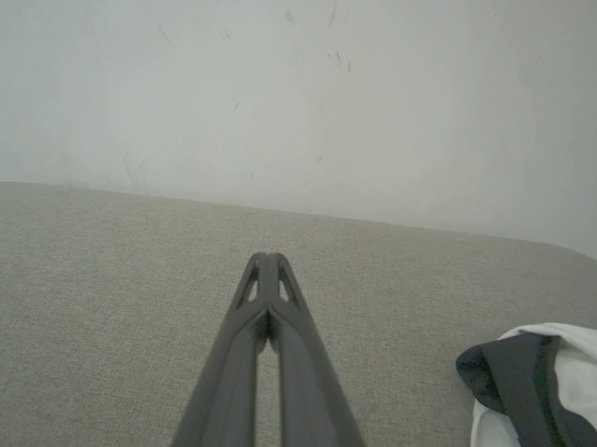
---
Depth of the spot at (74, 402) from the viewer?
Approximately 19.7 centimeters

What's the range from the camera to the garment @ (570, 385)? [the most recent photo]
Approximately 21.1 centimeters

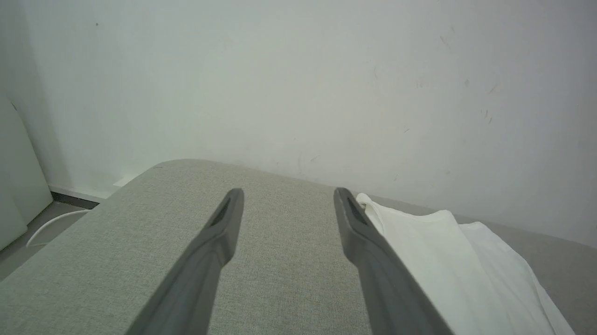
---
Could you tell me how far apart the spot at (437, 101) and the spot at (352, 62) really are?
Approximately 21.4 centimeters

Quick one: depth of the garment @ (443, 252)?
Approximately 33.7 centimeters

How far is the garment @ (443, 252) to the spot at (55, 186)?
Approximately 114.8 centimeters

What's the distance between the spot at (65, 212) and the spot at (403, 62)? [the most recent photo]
Approximately 110.3 centimeters

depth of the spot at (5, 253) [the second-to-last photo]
Approximately 30.7 centimeters

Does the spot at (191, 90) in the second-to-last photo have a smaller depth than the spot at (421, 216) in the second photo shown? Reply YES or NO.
NO

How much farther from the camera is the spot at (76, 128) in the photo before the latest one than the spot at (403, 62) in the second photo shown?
8.9 centimeters

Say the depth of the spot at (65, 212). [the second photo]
Approximately 73.7 centimeters

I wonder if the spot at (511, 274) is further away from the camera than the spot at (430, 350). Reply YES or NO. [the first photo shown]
YES

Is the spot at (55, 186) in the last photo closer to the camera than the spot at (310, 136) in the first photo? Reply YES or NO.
NO

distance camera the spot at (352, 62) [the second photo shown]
Approximately 49.6 centimeters

